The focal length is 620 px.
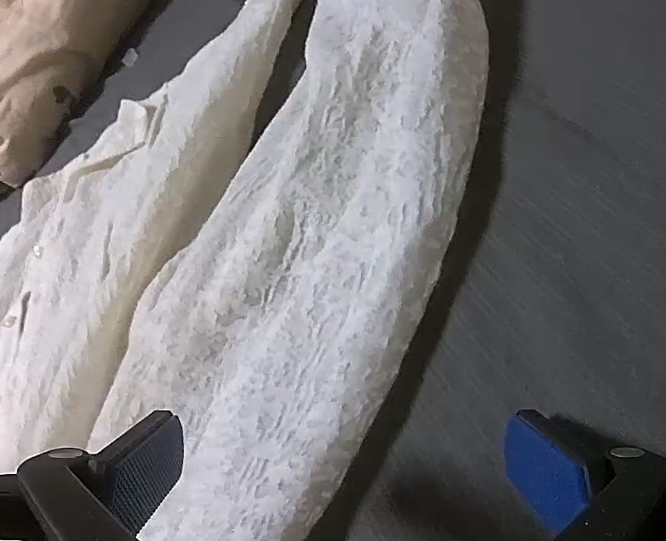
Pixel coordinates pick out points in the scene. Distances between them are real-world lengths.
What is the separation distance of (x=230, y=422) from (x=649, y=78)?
0.19m

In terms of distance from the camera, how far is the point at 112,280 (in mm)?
321

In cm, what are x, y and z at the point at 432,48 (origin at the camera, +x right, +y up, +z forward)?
(3.9, 8.7, 23.6)

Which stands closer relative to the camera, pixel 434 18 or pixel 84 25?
pixel 434 18

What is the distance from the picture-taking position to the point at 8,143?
2.219ft

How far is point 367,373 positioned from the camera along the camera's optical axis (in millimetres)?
190

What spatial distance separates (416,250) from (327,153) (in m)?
0.08

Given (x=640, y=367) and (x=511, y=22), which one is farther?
(x=511, y=22)

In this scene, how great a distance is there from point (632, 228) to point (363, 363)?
89 mm

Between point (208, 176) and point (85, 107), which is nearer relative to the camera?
point (208, 176)

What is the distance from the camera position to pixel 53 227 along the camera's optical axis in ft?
1.63

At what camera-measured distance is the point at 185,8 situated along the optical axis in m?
0.67

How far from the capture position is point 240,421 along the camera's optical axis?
21.0 centimetres

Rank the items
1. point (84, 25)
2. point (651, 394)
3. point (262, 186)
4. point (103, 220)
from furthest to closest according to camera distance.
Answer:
point (84, 25) → point (103, 220) → point (262, 186) → point (651, 394)

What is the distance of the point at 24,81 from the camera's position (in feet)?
2.16

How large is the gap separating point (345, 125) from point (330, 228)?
0.173ft

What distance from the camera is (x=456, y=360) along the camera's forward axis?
18.3 centimetres

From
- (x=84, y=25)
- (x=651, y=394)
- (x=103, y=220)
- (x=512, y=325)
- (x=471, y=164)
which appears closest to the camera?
(x=651, y=394)

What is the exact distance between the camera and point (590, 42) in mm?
218

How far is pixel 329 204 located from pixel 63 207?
0.34m

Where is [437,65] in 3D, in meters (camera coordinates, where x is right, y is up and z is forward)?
(0.040, 0.078, 0.231)

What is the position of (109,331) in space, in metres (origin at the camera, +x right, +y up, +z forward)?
(-0.109, -0.030, 0.296)

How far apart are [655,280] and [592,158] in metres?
0.05
